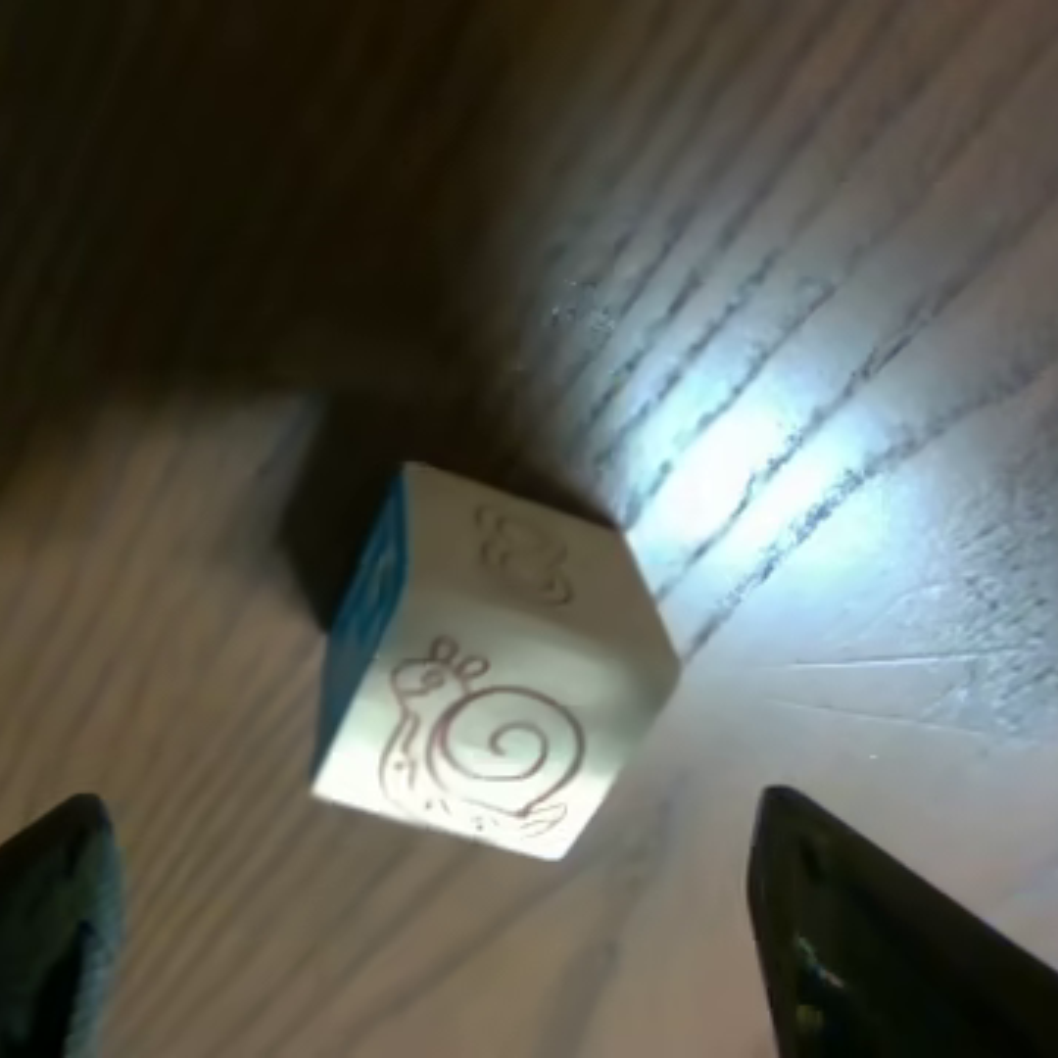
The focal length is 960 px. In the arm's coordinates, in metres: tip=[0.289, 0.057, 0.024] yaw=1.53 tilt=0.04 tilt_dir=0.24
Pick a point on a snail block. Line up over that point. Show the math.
Snail block: at (501, 671)
Spot straight below the gripper: (415, 815)
Error right in the picture ≈ 0.008 m
Error up in the picture ≈ 0.018 m
Picture right, in the arm's axes = (cos(yaw), sin(yaw)) = (cos(1.53), sin(1.53)) = (0.041, 0.999)
Picture up, in the arm's axes = (-sin(yaw), cos(yaw)) = (-0.999, 0.041)
Move = error right × picture right + error up × picture up = 0.008 × (0.041, 0.999) + 0.018 × (-0.999, 0.041) = (-0.018, 0.009) m
Target = tip + move = (0.289, 0.057) + (-0.018, 0.009) = (0.271, 0.066) m
Length of the move = √((-0.018)² + 0.009²) = 0.02012 m
Lined up already (within 0.02 m)? 0.02012 ≥ 0.02, so no
